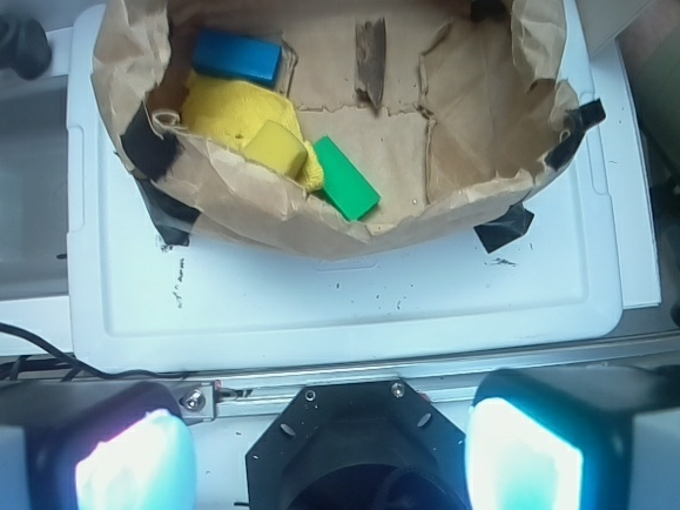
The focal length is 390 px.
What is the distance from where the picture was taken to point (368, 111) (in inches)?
11.73

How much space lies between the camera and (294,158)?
217 millimetres

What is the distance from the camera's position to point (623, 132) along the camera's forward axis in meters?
0.31

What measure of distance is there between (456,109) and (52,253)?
37.3 centimetres

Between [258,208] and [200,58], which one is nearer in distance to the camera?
[258,208]

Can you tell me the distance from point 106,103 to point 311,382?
21.0 cm

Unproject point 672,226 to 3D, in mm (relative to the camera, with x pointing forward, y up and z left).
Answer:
(306, 24, -269)

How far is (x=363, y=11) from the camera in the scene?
0.981 ft

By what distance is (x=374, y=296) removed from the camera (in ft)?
0.93

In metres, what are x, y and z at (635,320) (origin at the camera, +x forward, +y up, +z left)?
(0.294, -0.050, -0.229)

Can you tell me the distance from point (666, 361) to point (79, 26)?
21.69 inches

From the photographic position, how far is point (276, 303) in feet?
0.91

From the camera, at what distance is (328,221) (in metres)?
0.16

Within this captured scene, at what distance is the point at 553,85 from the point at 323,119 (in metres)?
0.16

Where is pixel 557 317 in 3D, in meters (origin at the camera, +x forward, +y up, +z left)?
(0.288, -0.046, -0.161)

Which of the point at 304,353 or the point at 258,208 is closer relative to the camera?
the point at 258,208

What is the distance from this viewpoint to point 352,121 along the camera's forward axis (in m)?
0.30

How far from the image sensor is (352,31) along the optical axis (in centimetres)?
30.0

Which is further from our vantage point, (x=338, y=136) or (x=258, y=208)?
(x=338, y=136)

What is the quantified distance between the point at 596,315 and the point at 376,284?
0.17 meters

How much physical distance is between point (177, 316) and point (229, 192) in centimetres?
14.9
